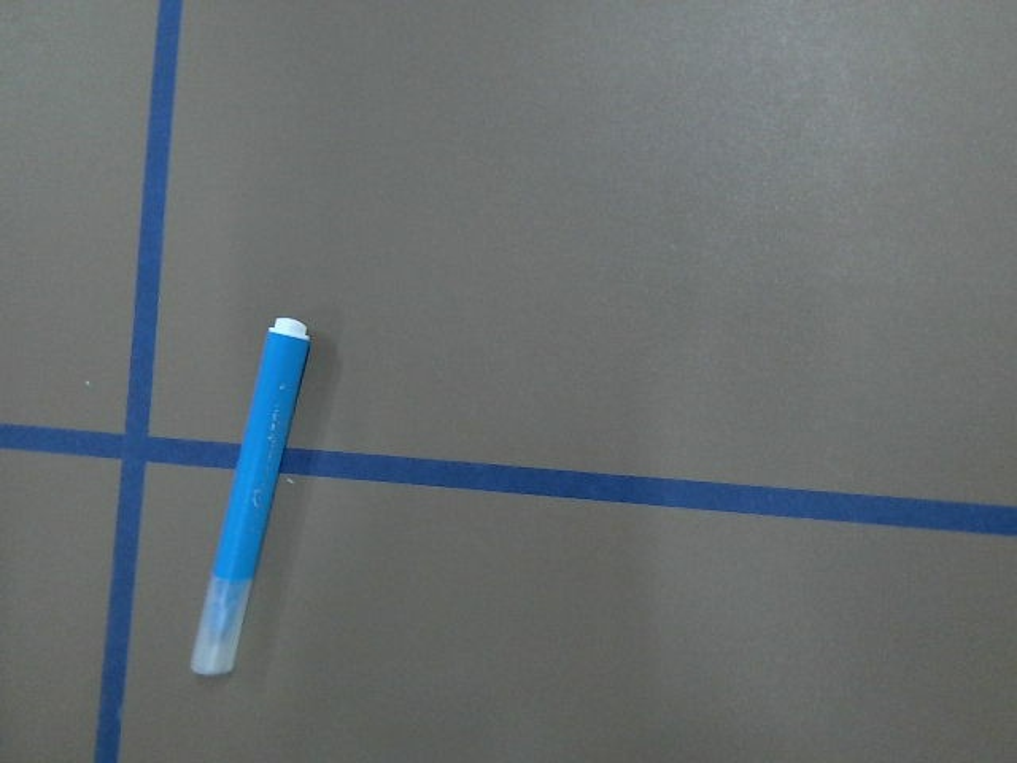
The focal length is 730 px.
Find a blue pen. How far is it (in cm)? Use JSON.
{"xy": [288, 342], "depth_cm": 27.0}
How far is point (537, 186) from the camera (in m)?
0.274
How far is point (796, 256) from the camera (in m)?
0.261
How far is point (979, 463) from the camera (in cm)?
25.1
